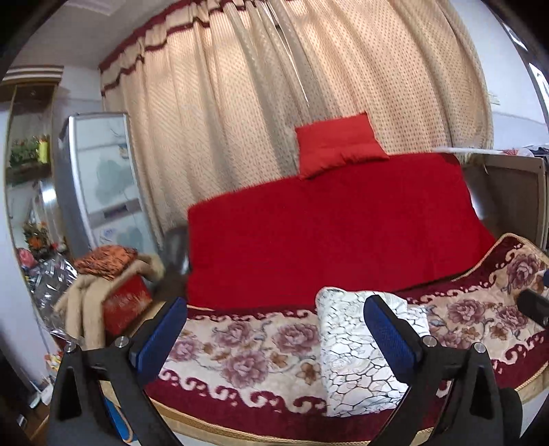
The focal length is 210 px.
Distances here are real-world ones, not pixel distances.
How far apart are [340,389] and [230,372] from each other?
1.028ft

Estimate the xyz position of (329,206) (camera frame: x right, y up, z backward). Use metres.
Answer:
(0.225, 0.119, -0.823)

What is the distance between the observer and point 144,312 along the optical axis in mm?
787

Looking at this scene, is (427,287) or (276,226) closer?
(427,287)

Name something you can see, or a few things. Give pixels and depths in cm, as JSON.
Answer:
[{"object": "red box", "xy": [127, 302], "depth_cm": 71.0}, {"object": "silver refrigerator", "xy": [103, 178], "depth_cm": 95.6}]

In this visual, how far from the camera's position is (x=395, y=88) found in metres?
0.769

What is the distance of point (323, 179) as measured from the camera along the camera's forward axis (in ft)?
2.809

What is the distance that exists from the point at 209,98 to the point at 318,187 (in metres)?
0.831

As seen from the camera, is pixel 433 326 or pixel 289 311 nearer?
pixel 433 326

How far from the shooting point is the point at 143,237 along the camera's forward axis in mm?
1233

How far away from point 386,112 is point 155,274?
4.919 ft

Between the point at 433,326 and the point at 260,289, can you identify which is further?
the point at 260,289

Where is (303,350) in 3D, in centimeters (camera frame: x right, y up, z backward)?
(7.9, -30.3, -49.7)

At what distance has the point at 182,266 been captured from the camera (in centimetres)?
109.4

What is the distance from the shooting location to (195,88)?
38.92 inches

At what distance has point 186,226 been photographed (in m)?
1.200

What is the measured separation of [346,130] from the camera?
90.9 centimetres

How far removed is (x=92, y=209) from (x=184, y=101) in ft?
2.816
